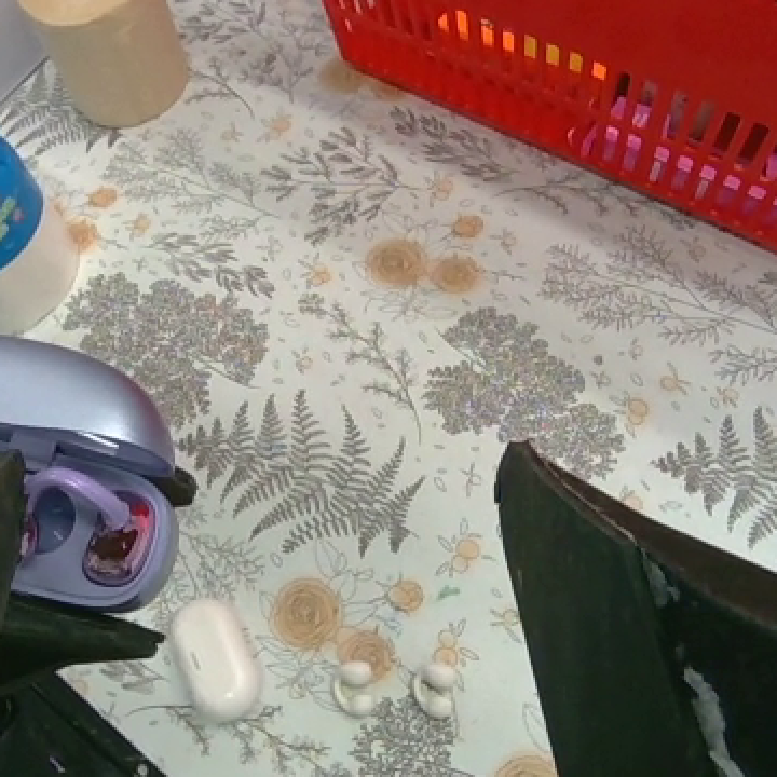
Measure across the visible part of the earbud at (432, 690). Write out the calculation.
True span ~ 2.8 cm
Opposite edges: (431, 717), (435, 663)
Apparent span = sqrt((435 - 431)**2 + (717 - 663)**2) = 54 px
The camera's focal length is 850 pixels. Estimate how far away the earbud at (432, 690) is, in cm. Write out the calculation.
Distance from the camera = focal length * true span / apparent span = 850 * 2.8 / 54 = 44.1 cm
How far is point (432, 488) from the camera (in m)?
0.50
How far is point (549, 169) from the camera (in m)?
0.58
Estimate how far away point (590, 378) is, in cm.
51.1
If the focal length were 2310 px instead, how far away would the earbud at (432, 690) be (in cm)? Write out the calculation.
Distance from the camera = focal length * true span / apparent span = 2310 * 2.8 / 54 = 119.8 cm
